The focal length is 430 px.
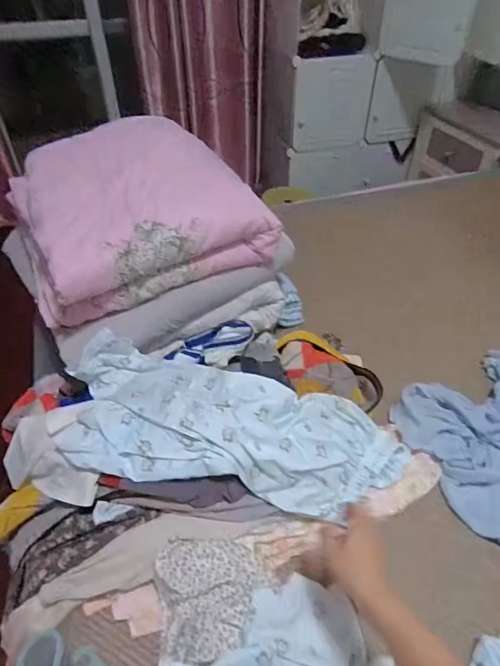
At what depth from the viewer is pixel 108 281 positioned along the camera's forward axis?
0.690 m

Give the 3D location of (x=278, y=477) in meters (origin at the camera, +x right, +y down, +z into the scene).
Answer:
(0.041, 0.205, 0.605)

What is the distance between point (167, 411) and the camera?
62.0cm

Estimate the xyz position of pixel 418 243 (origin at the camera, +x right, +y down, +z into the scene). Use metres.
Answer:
(0.709, -0.375, 1.803)

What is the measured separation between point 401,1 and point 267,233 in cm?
165.2

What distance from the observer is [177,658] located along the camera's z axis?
52.5 centimetres

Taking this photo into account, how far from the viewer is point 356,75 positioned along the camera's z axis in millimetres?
1995

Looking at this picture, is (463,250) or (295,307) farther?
(463,250)

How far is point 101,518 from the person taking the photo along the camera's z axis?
0.602 metres

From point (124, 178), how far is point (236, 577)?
28.44 inches

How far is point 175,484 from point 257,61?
216.6 centimetres

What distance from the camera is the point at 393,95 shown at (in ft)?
6.588

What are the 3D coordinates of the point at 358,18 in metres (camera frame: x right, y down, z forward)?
(0.471, -1.362, 1.854)

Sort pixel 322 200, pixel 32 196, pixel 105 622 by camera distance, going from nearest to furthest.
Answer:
pixel 105 622 < pixel 32 196 < pixel 322 200

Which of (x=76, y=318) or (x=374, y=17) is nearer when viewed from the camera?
(x=76, y=318)

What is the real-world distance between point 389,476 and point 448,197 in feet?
4.618

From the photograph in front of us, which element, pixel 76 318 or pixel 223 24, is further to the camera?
pixel 223 24

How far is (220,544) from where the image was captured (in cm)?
58.2

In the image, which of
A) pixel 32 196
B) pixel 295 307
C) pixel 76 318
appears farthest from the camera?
pixel 295 307

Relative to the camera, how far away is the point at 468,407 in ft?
2.577

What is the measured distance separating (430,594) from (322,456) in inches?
10.17

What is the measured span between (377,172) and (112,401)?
6.466 feet

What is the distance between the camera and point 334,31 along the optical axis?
1905 millimetres
